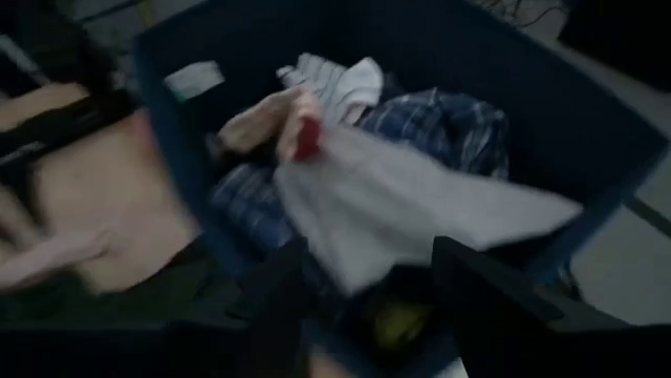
What distance is the blue-white plaid shirt seen at column 460, row 120 from the camera at? -> The blue-white plaid shirt seen at column 460, row 120 sits about 0.346 metres away.
depth from camera for the pale grey garment seen at column 398, row 210 -> It's 0.264 metres away.
how far is it the pale grey garment seen at column 398, row 210 to the blue-white plaid shirt seen at column 460, row 120 -> Roughly 0.143 metres in a straight line.
